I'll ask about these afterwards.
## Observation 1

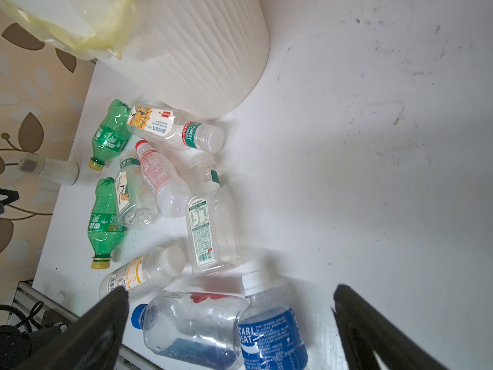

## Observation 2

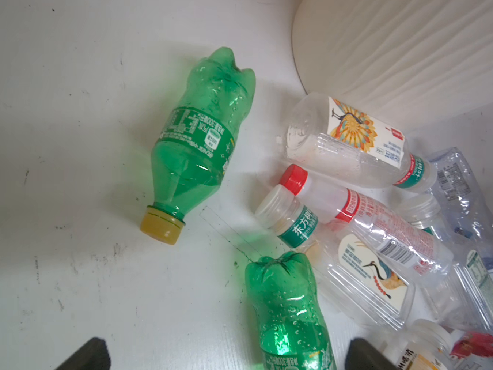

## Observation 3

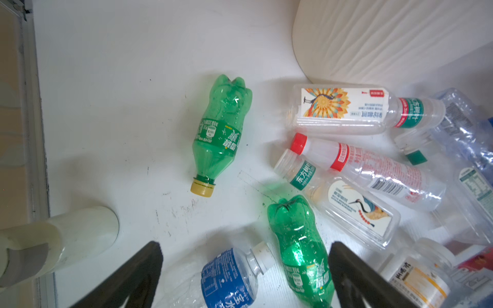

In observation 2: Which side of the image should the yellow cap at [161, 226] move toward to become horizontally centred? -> right
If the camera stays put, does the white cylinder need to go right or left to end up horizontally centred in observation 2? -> left
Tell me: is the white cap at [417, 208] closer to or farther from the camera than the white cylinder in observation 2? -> farther
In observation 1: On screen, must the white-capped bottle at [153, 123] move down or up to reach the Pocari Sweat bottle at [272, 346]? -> down
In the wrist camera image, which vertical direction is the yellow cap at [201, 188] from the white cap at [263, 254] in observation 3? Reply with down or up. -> up
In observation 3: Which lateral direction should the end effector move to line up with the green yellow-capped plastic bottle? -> left
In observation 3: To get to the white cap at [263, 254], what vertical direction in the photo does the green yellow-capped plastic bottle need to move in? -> down
